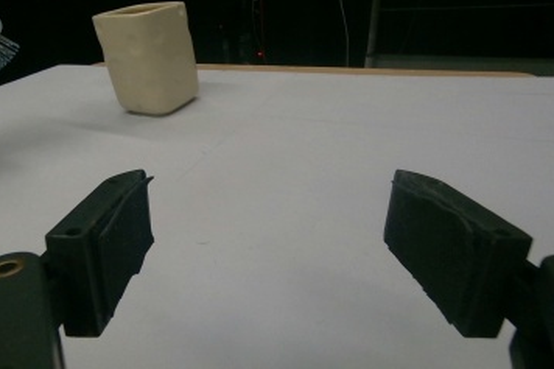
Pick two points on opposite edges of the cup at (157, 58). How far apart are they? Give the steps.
Actual size ≈ 9.6 cm
Edges: (107, 68), (193, 51)
Size in the image = √((193 - 107)² + (68 - 51)²) = 88 px
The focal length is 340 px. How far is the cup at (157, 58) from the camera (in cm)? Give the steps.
Distance = focal length × actual size / size in the image = 340 × 9.6 / 88 = 37.1 cm
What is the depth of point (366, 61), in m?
1.592
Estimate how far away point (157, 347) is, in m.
0.150
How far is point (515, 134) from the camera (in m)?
0.265
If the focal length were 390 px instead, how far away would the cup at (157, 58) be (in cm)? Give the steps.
Distance = focal length × actual size / size in the image = 390 × 9.6 / 88 = 42.5 cm
